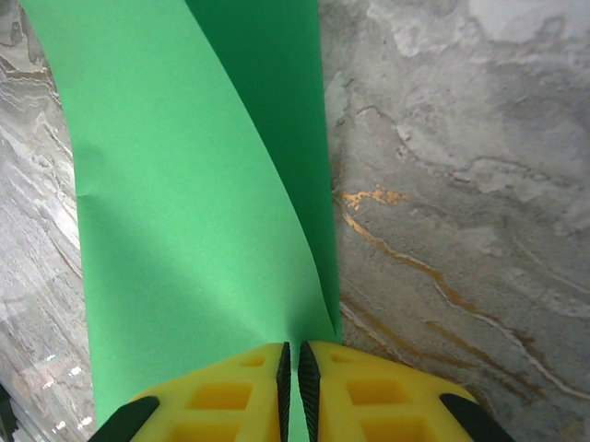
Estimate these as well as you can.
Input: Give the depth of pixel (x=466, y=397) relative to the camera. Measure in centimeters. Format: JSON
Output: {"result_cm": 6.3}
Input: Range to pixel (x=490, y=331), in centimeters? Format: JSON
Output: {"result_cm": 6.5}
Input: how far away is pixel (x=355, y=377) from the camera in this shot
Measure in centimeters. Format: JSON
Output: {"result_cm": 7.0}
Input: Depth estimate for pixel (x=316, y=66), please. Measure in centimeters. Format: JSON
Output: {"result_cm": 6.7}
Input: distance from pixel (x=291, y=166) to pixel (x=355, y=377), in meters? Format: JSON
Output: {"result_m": 0.044}
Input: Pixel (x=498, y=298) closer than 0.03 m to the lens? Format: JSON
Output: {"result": false}
